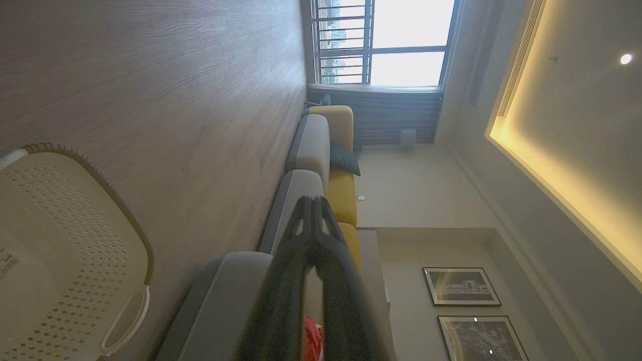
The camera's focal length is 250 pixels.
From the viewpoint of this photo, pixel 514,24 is 2.71 m away.
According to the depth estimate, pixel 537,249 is 2.34 m from the camera.
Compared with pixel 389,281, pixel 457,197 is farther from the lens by 0.54 m.
